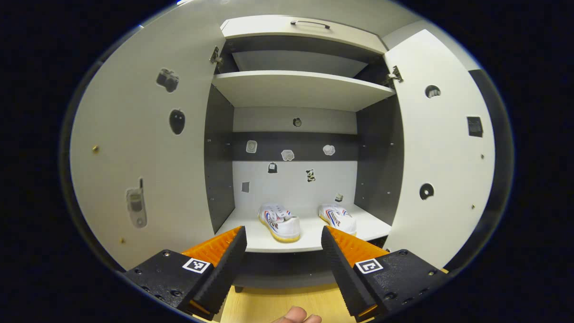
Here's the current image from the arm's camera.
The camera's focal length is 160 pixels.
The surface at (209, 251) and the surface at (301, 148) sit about 19.1 inches from each other.
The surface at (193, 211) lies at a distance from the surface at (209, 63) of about 12.7 inches.
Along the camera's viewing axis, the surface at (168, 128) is 5.8 inches out.
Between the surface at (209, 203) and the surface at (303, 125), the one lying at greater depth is the surface at (303, 125).
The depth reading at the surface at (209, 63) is 8.5 inches.
